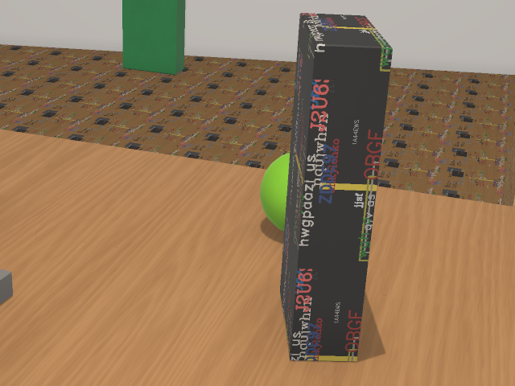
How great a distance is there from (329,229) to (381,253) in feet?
0.563

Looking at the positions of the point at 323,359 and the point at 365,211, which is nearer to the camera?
the point at 365,211

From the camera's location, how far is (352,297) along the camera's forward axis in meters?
0.465

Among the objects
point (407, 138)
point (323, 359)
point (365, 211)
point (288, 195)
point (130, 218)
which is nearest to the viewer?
point (365, 211)

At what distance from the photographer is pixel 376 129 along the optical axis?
0.429 meters

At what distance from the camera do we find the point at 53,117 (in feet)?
9.353

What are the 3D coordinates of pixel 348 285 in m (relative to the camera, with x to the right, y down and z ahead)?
(0.049, 0.050, 0.462)

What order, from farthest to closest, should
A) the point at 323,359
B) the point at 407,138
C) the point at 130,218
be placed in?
the point at 407,138, the point at 130,218, the point at 323,359

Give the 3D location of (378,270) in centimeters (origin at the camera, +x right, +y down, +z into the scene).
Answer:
(8.3, 5.3, 58.6)

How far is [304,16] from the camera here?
1.553ft

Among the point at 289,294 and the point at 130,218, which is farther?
the point at 130,218

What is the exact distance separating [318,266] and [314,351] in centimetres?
5.3

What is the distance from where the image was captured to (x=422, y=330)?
51.6cm

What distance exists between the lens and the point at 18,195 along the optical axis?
0.673m

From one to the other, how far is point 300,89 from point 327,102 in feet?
0.160

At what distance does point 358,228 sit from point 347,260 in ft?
0.062

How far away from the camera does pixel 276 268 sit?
1.905 ft

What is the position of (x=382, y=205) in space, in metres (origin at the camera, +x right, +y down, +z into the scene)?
(0.101, 0.010, 0.693)

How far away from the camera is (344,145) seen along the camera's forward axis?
1.414 ft

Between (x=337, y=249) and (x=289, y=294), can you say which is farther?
(x=289, y=294)

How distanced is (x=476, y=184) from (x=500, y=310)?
6.560 ft

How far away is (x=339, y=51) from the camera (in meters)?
0.413

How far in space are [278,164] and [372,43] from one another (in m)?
0.206
